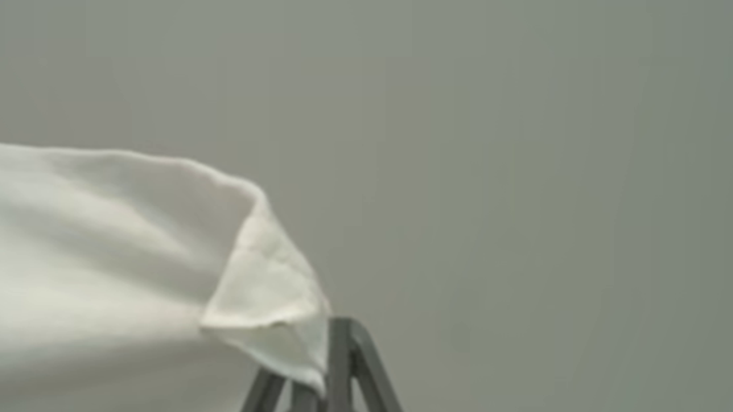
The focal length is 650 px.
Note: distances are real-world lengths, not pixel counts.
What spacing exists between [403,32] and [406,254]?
9.2 cm

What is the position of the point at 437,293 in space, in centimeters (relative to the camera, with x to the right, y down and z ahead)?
(2.9, 3.6, 26.8)

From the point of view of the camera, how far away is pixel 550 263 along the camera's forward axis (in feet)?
0.87

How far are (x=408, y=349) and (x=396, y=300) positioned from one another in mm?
23

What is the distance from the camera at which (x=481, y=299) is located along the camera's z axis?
26.8cm

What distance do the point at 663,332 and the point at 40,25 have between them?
12.46 inches

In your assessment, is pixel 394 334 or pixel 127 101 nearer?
pixel 394 334

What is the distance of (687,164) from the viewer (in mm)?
264

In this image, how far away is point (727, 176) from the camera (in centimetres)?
26.5

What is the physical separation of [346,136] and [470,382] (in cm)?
12.0

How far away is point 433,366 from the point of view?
0.28 metres

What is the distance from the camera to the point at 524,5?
267 millimetres

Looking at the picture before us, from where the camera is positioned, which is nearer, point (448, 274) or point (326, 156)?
point (448, 274)

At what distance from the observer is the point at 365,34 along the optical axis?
0.28m

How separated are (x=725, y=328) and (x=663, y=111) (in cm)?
9.0

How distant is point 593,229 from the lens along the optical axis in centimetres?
26.5

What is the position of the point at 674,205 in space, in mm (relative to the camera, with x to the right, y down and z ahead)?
(118, 0, 265)

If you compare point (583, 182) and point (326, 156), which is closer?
point (583, 182)

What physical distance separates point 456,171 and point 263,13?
0.364ft

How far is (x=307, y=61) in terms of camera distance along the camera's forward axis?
296 mm

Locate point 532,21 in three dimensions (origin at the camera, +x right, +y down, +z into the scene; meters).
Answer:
(0.063, -0.071, 0.267)
